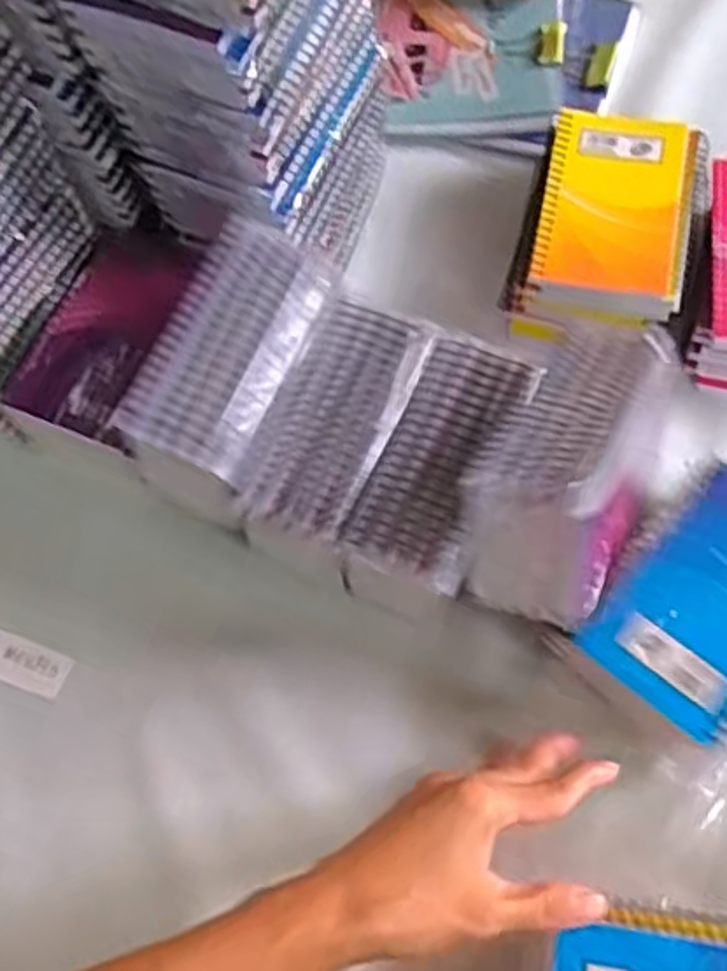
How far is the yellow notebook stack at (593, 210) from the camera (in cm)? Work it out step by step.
Edges: (601, 113), (550, 337)
Actual size ≈ 14.5 cm
Apparent size = sqrt((601 - 550)^2 + (337 - 113)^2) = 230 px
Focal length ≈ 1000 px
Distance from the camera = focal length * actual size / apparent size = 1000 * 14.5 / 230 = 63.0 cm
